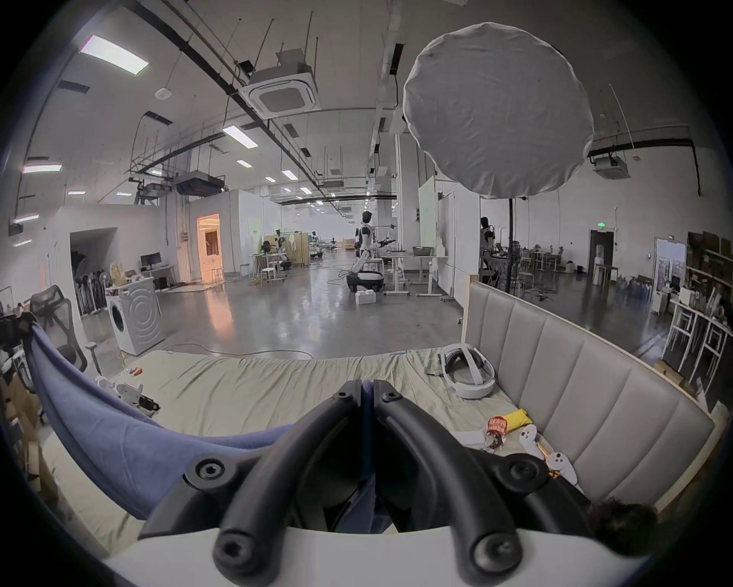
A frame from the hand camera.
1. What distance is the surface at column 207, row 339 from the camera at? Tell me briefly.
Estimated at 2.3 meters.
2. What depth does the camera see the surface at column 191, row 197 at? Tell me briefly.
Depth: 5.7 meters.
3. Is the surface at column 307, row 314 located more distant from the camera compared to the surface at column 475, row 210?
yes
4. closer to camera: the surface at column 200, row 293 or the surface at column 238, row 267? Answer in a sentence.
I'd say the surface at column 200, row 293.
5. Say the depth of the surface at column 193, row 233. Tell me briefly.
About 5.8 meters.
